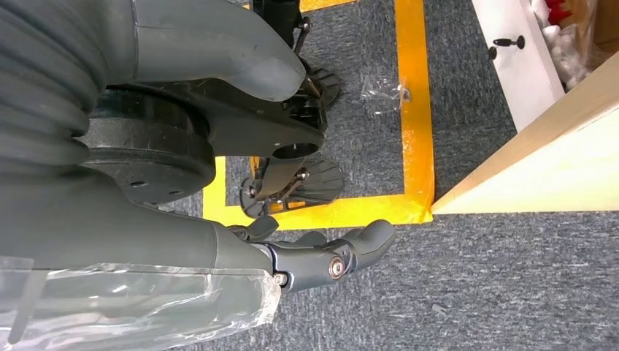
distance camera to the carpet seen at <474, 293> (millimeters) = 629
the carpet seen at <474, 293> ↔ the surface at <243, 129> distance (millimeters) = 590
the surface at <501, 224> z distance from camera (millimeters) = 634
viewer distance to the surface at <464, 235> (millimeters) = 650
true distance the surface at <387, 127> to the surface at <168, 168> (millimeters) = 614
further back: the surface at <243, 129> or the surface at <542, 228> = surface at <542, 228>
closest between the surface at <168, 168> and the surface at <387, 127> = surface at <168, 168>
